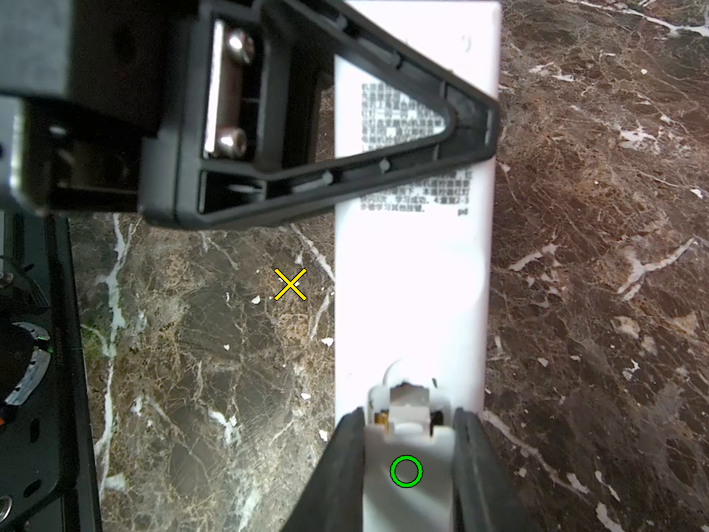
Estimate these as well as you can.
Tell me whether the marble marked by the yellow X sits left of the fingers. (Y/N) Y
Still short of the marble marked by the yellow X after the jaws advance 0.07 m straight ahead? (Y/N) Y
